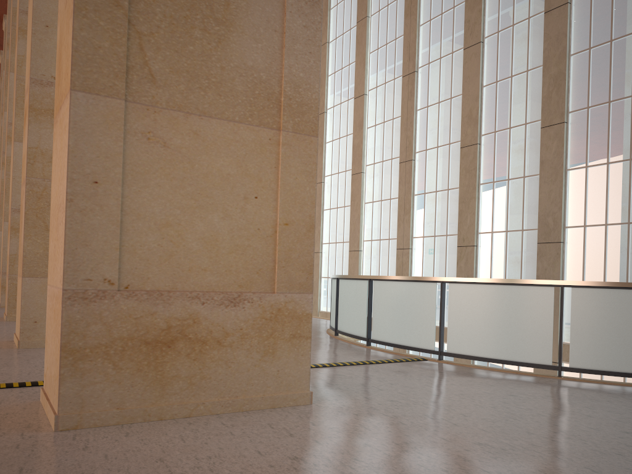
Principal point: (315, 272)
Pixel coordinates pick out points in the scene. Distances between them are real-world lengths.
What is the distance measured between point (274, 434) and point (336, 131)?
2255 cm

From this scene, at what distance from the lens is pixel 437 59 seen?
2065 centimetres

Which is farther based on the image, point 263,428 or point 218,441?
point 263,428

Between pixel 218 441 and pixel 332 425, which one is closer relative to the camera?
pixel 218 441

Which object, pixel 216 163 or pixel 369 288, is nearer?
pixel 216 163

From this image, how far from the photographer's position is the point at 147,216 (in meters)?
6.10

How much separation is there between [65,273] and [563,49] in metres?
15.7

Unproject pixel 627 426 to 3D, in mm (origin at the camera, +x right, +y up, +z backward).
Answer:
(3753, -1852, -6569)

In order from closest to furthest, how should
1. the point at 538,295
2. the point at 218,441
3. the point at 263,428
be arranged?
1. the point at 218,441
2. the point at 263,428
3. the point at 538,295

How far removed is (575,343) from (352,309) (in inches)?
234

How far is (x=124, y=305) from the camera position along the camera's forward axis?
19.5 ft

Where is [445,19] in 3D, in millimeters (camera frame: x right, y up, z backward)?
(4855, 9468, -20409)

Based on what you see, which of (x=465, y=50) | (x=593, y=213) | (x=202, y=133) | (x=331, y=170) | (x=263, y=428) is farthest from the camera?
(x=331, y=170)

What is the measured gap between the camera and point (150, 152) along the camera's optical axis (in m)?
6.11

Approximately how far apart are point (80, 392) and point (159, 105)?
3249mm

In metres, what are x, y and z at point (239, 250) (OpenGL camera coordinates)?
(-0.93, 0.28, -6.69)

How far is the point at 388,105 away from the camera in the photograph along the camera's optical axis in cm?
2315

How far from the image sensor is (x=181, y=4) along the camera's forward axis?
6275 millimetres

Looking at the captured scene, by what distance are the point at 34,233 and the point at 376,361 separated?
7538mm

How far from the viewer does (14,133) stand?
666 inches

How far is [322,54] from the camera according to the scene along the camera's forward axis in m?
27.6

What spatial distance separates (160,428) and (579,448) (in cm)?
438

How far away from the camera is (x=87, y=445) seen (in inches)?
203
